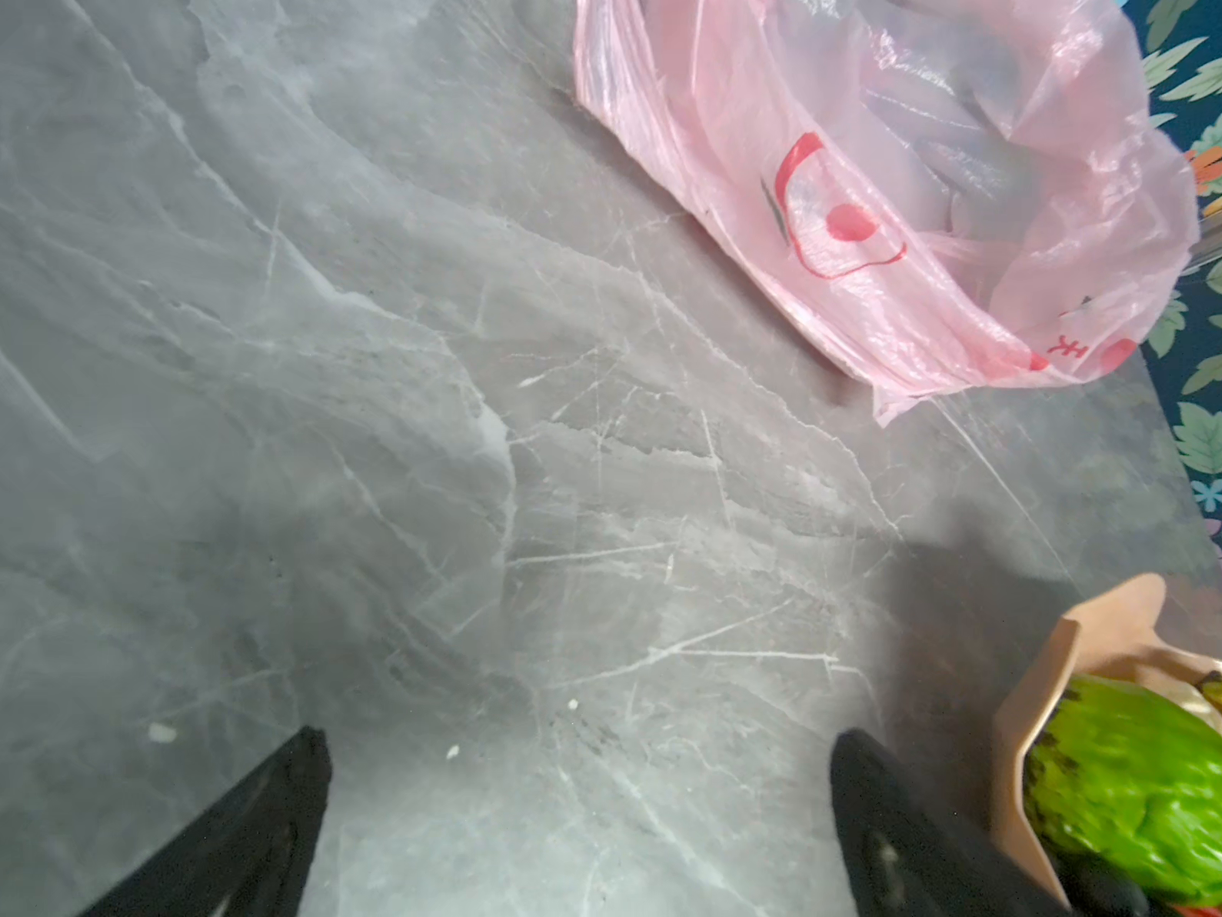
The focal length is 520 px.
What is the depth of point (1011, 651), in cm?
29.1
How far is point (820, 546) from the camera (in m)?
0.242
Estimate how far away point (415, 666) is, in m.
0.149
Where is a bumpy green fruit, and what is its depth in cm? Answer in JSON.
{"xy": [1139, 790], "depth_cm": 19.7}
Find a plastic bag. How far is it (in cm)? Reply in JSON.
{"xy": [923, 161], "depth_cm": 41.1}
